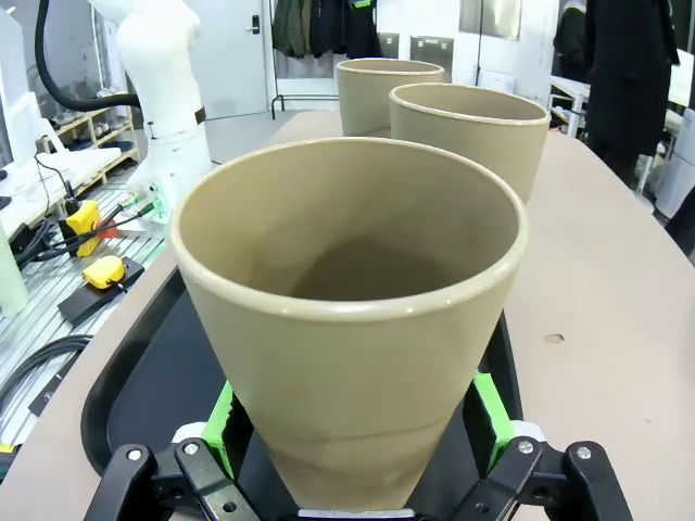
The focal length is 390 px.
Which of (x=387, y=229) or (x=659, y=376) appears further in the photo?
(x=659, y=376)

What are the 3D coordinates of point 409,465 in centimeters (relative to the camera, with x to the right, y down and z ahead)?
(1.7, 5.4, 10.0)

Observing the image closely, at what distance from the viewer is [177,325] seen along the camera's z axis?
0.907 feet

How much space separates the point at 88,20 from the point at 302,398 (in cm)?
371.4

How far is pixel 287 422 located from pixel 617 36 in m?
2.145

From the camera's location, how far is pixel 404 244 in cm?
12.2

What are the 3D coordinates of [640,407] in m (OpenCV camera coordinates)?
(0.202, 0.094, 0.209)

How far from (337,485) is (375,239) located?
77 millimetres

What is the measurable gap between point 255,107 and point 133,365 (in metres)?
4.109

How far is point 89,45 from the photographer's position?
2.365 metres

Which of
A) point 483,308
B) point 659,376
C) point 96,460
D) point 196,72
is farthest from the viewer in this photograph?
point 196,72

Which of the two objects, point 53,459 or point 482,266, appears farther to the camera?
point 53,459

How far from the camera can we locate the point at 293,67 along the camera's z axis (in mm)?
3600

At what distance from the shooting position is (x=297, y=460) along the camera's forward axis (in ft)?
0.323

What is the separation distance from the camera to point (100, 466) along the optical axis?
0.555 feet

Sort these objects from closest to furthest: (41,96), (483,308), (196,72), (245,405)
(483,308), (245,405), (41,96), (196,72)

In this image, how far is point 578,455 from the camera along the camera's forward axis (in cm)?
8.1

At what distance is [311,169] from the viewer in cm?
11.3

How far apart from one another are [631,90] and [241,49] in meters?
3.471

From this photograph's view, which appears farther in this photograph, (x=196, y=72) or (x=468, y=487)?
(x=196, y=72)

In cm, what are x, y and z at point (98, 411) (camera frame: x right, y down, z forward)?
(-15.8, 8.8, 20.2)

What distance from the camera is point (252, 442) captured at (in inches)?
7.95

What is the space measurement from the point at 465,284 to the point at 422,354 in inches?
0.54
